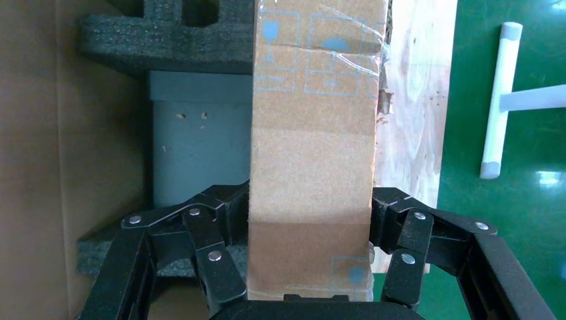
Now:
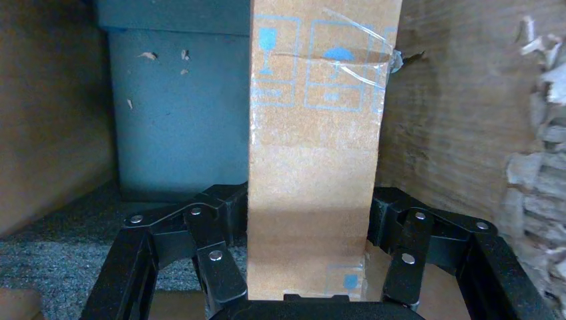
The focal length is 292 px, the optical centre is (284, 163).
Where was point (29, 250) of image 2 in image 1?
[100, 247]
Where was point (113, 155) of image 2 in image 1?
[145, 185]
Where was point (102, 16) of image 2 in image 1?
[151, 95]
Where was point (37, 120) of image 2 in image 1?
[105, 160]
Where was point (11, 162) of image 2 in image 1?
[90, 188]
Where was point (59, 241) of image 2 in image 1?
hidden
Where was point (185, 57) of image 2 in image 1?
[204, 117]
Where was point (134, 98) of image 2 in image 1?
[167, 145]
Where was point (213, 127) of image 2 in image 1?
[223, 164]
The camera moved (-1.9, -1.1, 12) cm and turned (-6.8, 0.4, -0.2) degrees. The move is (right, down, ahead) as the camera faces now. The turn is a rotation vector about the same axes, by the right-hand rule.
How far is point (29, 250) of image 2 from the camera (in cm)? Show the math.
In image 1: (100, 247)
Lens distortion: small
Corrected for the turn = (100, 247) rotated by (6.8, -0.4, 0.2) degrees = (102, 210)
Shift in x = 102 - 29 = 73 px
Pixels from centre = 102 - 284 = -182 px
Depth = (focal length * move right - pixels from centre * move ahead) / shift = (292 * (-1.9) - (-182) * 12) / 73 = (-554.8 - (-2184)) / 73 = 1629.2 / 73 = 22.3 cm
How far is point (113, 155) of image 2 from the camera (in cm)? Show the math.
In image 1: (145, 185)
Lens distortion: small
Corrected for the turn = (145, 185) rotated by (6.8, -0.4, 0.2) degrees = (143, 150)
Shift in x = 143 - 113 = 30 px
Pixels from centre = 143 - 284 = -141 px
Depth = (focal length * move right - pixels from centre * move ahead) / shift = (292 * (-1.9) - (-141) * 12) / 30 = (-554.8 - (-1692)) / 30 = 1137.2 / 30 = 37.9 cm
